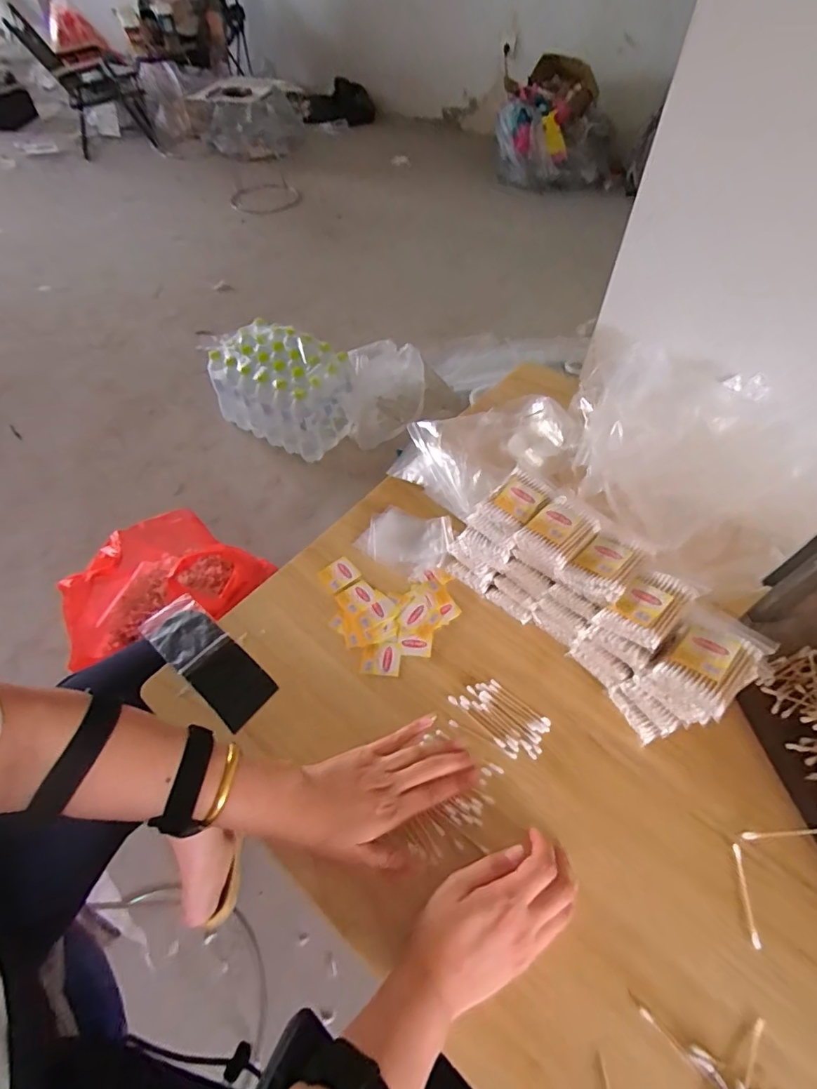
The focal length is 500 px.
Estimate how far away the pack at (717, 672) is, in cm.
42.4
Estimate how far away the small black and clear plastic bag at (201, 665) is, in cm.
56.6
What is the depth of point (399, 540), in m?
0.64
